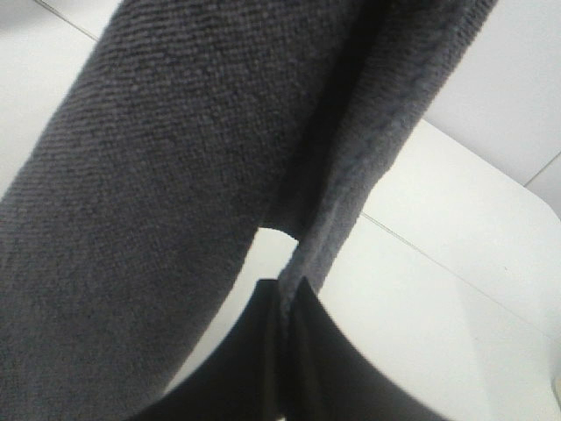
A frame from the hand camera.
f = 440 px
Between the point at 549,124 and the point at 422,393, which is further from where the shot was taken?
Answer: point at 549,124
How far does the point at 530,98 lie from the point of view of this shot in centimeters? Number only.
Answer: 75.2
Report the depth value at the point at 401,399. Measure in centimeters. Number only.
Answer: 6.5
Work out how far the point at 450,349 is from the camera's viewpoint. Measure in centimeters. Number only.
Answer: 34.3
Please report the distance between the lens and the point at 485,139. Measure in centimeters. Number only.
Answer: 81.9
